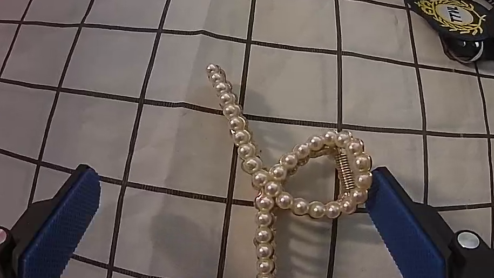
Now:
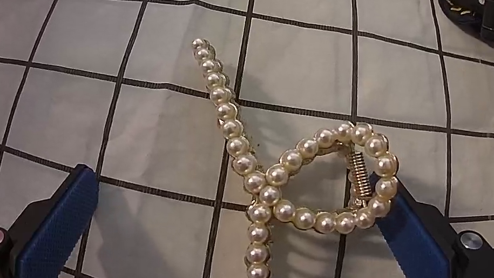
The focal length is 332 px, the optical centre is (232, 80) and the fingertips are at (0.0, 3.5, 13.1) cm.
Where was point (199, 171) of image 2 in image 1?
[212, 173]
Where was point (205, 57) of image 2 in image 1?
[218, 80]
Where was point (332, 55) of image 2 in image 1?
[320, 74]
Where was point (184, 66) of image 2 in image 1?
[196, 87]
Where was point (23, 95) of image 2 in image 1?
[55, 117]
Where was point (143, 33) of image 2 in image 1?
[159, 61]
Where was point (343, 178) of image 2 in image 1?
[332, 176]
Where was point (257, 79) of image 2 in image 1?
[259, 96]
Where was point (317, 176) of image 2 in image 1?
[312, 175]
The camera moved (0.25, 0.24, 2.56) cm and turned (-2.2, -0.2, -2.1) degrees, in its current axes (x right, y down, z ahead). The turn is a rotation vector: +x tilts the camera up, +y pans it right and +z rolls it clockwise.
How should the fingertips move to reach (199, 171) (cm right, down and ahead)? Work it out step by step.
Match in image 1: (212, 173)
Lens distortion: too large to triangulate
Depth ≈ 11.5 cm
Right of the camera = (x − centre x) × depth / focal length = (199 − 232) × 11.5 / 332 = -1.1 cm
Down from the camera = (y − centre y) × depth / focal length = (171 − 80) × 11.5 / 332 = 3.2 cm
Offset = (right, down, depth) − fingertips = (-1.1, 3.2, 11.5) − (0.0, 3.5, 13.1) = (-1.1, -0.3, -1.6) cm
Between the fingers? yes
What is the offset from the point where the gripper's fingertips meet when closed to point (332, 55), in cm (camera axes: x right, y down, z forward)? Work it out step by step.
Match in image 1: (320, 74)
Lens distortion: too large to triangulate
Depth ≈ 13.4 cm
Right of the camera ≈ 4.2 cm
Down from the camera ≈ -1.0 cm
Offset = (right, down, depth) − fingertips = (4.2, -1.0, 13.4) − (0.0, 3.5, 13.1) = (4.2, -4.5, 0.3) cm
Between the fingers? no
